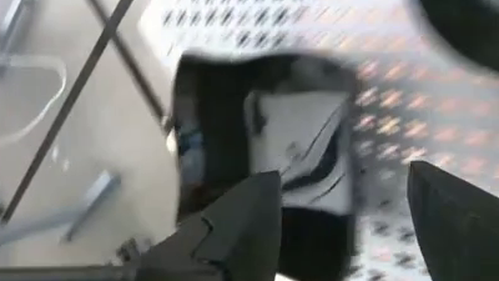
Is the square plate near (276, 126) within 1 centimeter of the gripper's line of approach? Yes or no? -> no
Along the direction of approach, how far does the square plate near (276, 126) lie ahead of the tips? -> 8.0 centimeters
